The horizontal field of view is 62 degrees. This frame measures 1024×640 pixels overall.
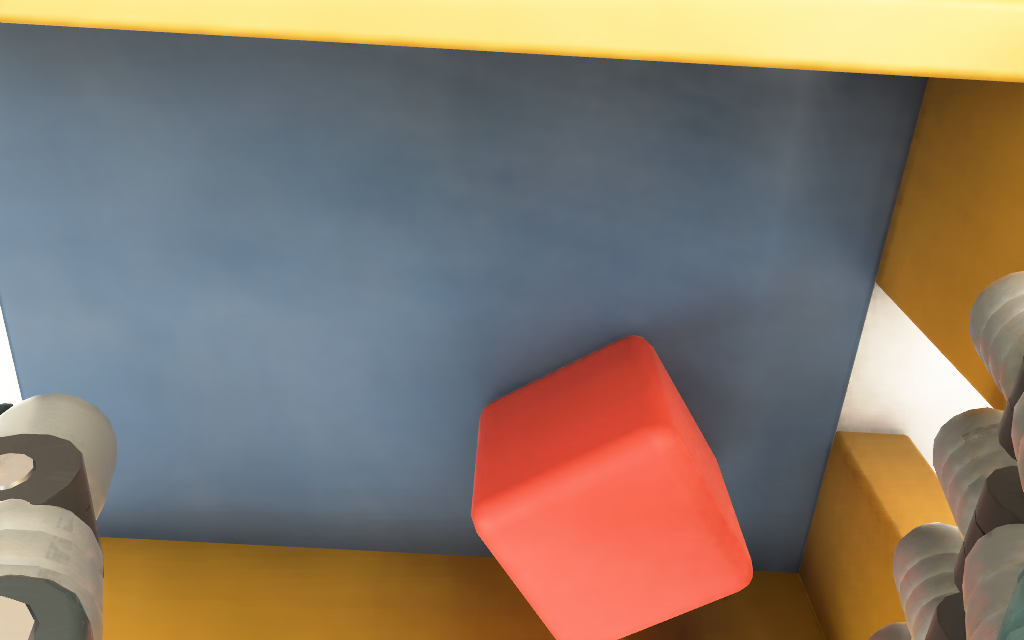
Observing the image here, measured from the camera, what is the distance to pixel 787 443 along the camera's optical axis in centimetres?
20.9

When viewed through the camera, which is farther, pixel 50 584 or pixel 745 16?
pixel 745 16

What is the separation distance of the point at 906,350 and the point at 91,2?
0.183 metres

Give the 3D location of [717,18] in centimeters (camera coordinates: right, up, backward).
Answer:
(3.0, 4.4, -12.4)

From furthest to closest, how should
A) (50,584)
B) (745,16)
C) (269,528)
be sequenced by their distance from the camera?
1. (269,528)
2. (745,16)
3. (50,584)

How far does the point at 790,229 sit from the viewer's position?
185 mm

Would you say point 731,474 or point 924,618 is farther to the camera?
point 731,474

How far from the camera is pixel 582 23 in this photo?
0.407ft

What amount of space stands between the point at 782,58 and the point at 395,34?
0.057m

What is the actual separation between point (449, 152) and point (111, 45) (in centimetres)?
7.0

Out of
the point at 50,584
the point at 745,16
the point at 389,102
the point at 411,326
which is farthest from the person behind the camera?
the point at 411,326

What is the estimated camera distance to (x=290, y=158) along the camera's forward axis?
7.06 inches

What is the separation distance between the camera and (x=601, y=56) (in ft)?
0.417

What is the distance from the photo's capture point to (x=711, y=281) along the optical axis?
0.625 feet

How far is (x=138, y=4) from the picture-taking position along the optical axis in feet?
0.406

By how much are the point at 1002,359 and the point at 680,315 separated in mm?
86

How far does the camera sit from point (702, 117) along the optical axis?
0.573 ft

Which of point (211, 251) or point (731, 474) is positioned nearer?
point (211, 251)

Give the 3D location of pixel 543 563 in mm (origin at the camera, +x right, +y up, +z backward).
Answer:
(6, -48, -169)

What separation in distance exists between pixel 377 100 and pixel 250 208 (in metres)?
0.037

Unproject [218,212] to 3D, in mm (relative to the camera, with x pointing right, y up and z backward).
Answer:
(-64, 23, -185)

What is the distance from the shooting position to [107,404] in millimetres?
207
